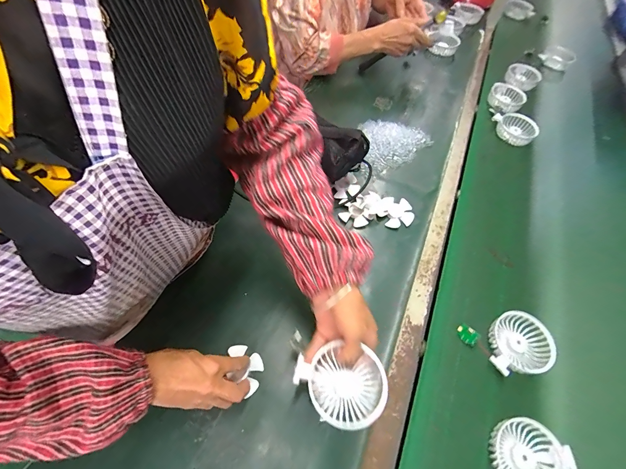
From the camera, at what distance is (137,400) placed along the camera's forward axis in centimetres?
30.7

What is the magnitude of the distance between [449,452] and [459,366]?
0.377 ft

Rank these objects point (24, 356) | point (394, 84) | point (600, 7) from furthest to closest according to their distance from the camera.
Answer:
point (600, 7) > point (394, 84) > point (24, 356)

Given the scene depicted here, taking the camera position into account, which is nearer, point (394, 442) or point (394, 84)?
point (394, 442)

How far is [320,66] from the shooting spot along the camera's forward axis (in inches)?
29.83

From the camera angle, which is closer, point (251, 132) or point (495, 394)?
point (251, 132)

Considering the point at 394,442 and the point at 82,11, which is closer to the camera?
the point at 82,11

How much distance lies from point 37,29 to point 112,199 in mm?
112

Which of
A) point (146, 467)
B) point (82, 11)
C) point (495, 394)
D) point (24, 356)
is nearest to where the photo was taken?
point (82, 11)

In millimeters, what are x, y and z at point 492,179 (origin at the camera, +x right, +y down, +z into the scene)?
(396, -123, 653)

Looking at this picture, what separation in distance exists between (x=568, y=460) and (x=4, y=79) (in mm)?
631

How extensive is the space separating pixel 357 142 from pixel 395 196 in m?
0.154

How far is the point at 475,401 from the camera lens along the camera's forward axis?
0.426 meters

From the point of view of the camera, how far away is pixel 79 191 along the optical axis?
189 mm

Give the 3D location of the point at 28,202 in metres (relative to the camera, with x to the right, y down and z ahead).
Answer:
(-0.141, -0.016, 0.146)

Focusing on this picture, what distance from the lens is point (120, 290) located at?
30.3cm

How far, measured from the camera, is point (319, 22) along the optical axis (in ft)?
2.439

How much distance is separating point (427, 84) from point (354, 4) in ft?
0.963

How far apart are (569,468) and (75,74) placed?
625mm

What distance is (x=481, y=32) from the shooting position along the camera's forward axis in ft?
3.099

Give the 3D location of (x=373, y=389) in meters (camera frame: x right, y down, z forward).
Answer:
(0.073, 0.188, 0.359)

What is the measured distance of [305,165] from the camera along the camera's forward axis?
0.356 meters

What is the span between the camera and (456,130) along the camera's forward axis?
0.707 meters
